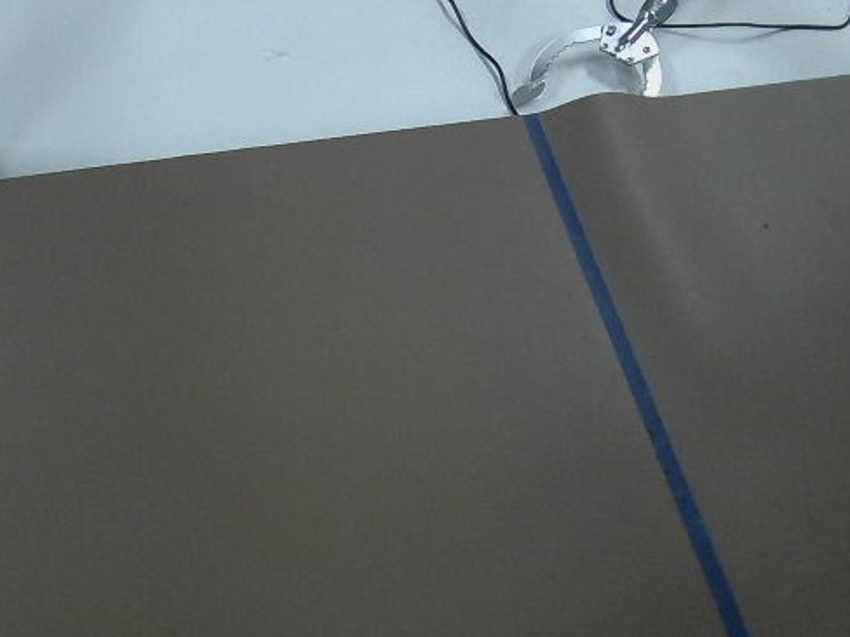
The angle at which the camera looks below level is 60 deg.
